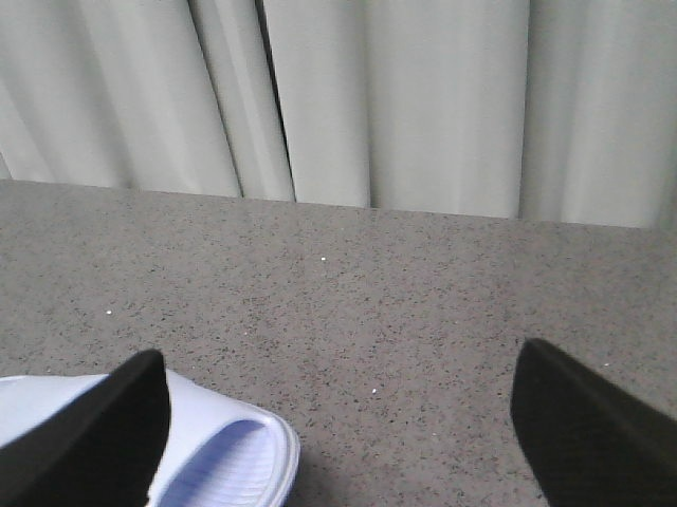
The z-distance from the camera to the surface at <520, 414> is 0.113 m.
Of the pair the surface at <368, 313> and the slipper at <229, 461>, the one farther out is the surface at <368, 313>.
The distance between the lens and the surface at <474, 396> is 0.384 m.
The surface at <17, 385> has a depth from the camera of 0.356 m.
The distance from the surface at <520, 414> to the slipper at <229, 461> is 0.200 m.
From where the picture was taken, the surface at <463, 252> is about 0.531 m away.
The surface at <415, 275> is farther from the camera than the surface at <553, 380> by 0.411 m.
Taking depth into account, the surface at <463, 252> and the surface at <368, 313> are 0.130 m apart.
